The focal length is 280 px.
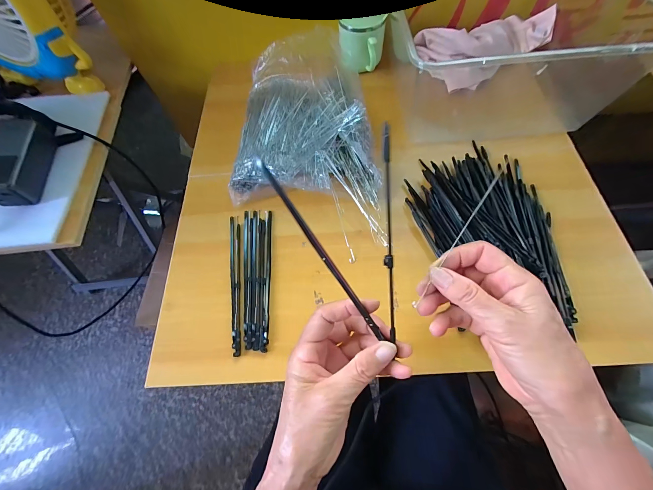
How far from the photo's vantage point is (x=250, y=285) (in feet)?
1.177

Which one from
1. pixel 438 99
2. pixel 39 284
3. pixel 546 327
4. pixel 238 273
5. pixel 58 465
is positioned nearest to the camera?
pixel 546 327

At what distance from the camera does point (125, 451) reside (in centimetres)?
73.5

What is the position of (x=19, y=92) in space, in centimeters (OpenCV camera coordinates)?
(-59.1, -29.4, 53.9)

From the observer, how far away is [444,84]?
1.580 feet

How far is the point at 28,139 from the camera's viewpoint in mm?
424

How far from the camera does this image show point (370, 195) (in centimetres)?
38.8

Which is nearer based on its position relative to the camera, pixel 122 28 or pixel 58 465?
pixel 122 28

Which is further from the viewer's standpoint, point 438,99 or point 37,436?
point 37,436

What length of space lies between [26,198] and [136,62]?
0.331 m

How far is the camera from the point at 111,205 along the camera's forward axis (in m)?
1.037

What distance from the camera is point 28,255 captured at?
94.8cm

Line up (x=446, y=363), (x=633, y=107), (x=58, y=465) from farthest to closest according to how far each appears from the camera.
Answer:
(x=633, y=107)
(x=58, y=465)
(x=446, y=363)

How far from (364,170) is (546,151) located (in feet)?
0.901

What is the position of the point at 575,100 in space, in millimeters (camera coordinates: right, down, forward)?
(371, -215, 415)

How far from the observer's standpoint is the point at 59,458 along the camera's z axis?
73.0 centimetres

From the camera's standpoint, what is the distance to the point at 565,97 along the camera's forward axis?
43.0 centimetres

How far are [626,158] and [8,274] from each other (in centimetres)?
205.2

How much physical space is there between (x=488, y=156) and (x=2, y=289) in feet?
4.643

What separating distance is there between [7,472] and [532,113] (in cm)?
142.2

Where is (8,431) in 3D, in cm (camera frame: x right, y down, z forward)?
(-85.9, 50.5, 75.6)

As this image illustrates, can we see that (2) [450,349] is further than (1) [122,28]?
No

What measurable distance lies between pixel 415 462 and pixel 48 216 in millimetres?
671
